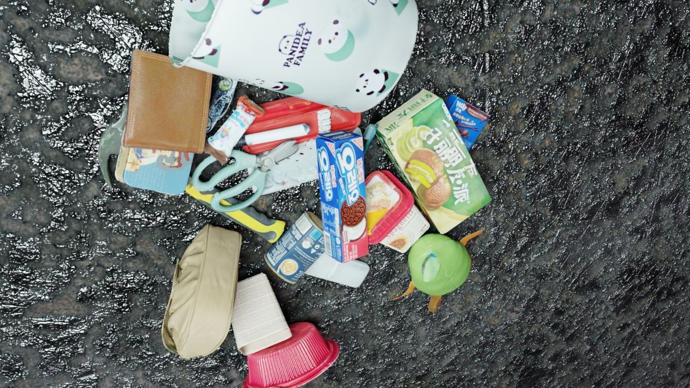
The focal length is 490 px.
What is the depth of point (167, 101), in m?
0.621
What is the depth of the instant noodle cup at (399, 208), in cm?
88.9
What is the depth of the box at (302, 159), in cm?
80.4
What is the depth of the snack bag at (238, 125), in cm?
71.3
